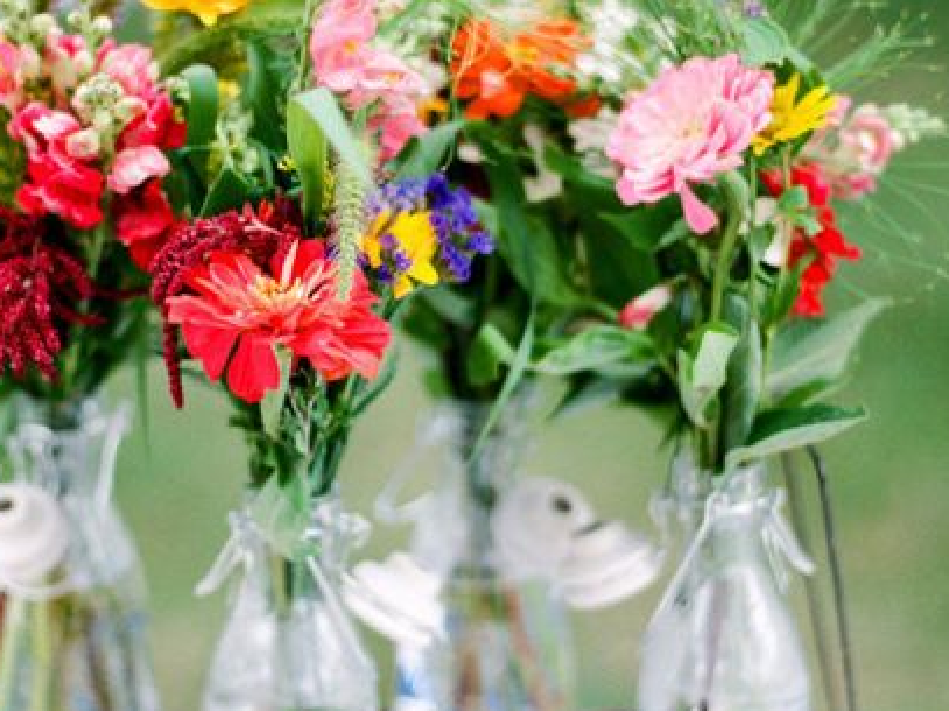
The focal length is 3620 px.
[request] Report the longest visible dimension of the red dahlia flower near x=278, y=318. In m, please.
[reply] 0.08
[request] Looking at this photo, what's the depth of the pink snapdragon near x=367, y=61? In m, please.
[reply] 1.24
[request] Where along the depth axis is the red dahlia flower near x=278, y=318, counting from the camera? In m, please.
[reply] 1.23
